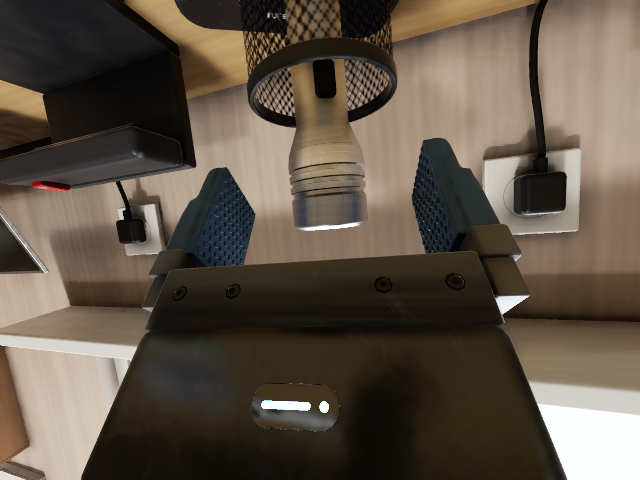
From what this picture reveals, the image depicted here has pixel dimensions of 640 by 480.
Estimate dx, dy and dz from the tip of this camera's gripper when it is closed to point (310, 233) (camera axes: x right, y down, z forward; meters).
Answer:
(-0.016, 0.022, 0.203)

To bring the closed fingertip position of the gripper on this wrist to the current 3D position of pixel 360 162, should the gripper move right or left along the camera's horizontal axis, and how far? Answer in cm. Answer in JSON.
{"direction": "right", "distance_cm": 1.9}

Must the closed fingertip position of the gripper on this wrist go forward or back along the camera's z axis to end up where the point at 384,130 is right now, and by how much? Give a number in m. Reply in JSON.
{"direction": "forward", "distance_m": 0.160}

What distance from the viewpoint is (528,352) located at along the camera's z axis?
0.215 meters

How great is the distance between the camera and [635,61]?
0.728 ft

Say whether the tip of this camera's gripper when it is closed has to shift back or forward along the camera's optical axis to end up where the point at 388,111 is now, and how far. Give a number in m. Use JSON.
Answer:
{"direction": "forward", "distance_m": 0.156}

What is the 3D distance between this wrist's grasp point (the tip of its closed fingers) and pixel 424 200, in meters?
0.051

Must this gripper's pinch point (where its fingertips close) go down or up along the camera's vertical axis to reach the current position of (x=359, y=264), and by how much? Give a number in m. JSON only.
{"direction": "down", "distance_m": 0.038}

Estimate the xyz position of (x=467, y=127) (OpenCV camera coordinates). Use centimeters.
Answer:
(16.6, -12.6, 26.4)

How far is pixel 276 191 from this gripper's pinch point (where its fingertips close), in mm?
221

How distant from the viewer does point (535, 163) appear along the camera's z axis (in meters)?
0.230

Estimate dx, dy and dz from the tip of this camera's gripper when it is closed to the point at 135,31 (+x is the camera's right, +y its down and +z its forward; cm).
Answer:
(-15.9, -14.6, 7.2)

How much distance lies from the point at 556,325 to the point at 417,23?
0.347 metres

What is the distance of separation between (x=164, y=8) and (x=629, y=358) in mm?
482

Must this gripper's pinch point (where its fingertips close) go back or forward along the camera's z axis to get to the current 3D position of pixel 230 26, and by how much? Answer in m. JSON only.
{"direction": "forward", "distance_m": 0.068}

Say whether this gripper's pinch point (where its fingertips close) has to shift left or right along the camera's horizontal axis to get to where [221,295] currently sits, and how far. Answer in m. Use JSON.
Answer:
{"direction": "left", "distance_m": 0.032}

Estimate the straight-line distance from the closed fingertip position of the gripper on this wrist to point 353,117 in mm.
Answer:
70

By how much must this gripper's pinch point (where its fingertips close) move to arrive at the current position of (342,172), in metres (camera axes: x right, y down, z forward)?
(0.009, -0.003, -0.009)

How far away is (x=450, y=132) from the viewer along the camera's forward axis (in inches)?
10.61

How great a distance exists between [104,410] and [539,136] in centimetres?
87.4
